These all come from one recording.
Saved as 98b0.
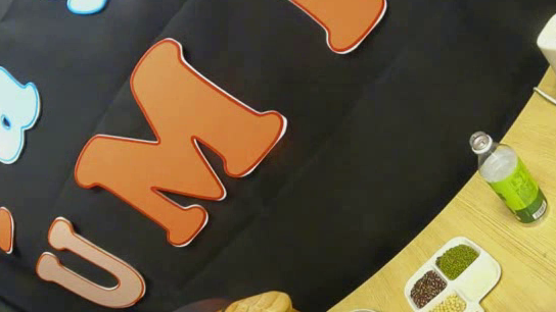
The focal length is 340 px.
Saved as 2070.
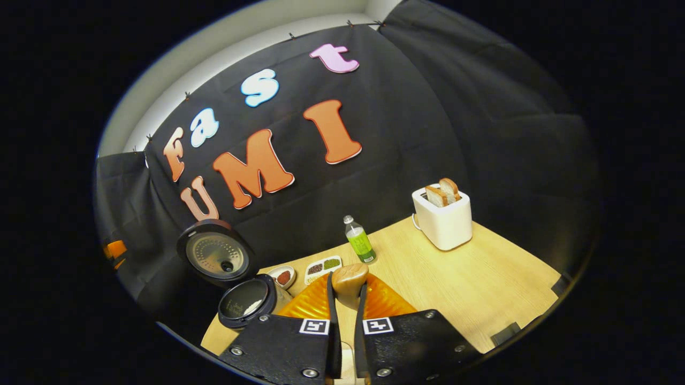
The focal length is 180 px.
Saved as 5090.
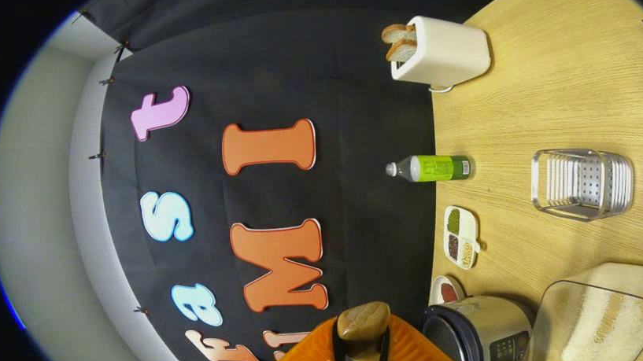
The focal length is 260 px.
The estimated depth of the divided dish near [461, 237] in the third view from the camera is 22.2 inches.
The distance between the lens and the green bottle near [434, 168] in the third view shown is 20.0 inches.
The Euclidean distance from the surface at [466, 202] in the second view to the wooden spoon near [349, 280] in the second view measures 17.3 inches.
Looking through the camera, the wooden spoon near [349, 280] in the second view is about 4.4 inches away.
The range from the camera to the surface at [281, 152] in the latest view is 30.7 inches.
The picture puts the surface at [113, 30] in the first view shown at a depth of 21.5 inches.
